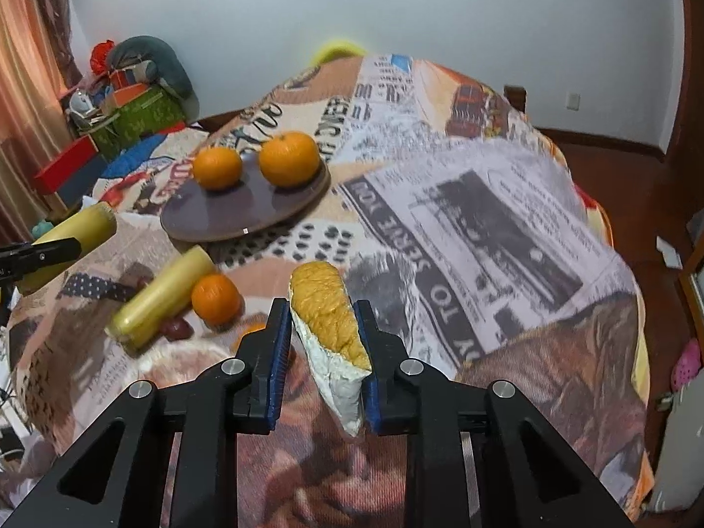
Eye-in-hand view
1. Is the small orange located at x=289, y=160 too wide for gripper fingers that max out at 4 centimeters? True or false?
true
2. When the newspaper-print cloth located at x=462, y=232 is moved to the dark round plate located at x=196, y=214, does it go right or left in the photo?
left
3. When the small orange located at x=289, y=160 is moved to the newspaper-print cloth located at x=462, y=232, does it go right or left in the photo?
right
